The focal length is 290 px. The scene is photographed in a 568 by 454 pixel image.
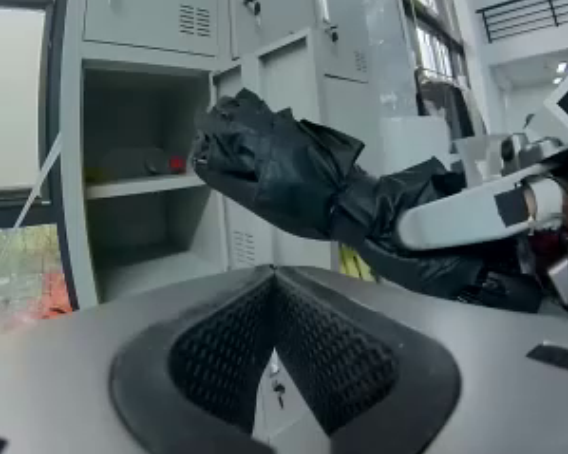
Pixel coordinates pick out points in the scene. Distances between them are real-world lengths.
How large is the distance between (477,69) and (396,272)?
5020 mm

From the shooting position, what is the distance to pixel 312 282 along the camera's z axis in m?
0.10

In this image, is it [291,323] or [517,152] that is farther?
[517,152]

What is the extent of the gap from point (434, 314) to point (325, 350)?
3.5cm

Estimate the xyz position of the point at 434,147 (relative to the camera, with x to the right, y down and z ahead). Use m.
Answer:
(0.646, -0.309, 1.121)

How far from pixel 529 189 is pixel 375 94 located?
0.86 m

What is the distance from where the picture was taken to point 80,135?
376 millimetres

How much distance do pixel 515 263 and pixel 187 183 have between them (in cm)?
53.9

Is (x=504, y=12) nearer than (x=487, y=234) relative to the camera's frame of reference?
No

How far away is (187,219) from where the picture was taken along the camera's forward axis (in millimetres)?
752

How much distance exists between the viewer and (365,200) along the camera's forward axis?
0.20 metres

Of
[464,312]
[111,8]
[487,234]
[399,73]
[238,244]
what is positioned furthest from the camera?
[399,73]

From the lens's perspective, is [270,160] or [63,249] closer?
[270,160]

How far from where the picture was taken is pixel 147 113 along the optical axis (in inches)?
30.68

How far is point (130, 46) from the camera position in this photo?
1.261 feet

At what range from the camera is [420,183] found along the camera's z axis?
7.68 inches

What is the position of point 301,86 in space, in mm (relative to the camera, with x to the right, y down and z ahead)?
(26, -199, 376)

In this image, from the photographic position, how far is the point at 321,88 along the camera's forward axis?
36.6 centimetres

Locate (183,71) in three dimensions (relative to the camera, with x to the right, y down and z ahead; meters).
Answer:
(-0.194, -0.286, 0.466)

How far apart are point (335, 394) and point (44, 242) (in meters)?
1.27

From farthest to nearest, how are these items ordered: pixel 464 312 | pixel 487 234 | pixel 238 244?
pixel 238 244, pixel 487 234, pixel 464 312

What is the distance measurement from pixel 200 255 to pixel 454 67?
4119 mm

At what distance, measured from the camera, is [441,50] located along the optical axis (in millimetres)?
2833
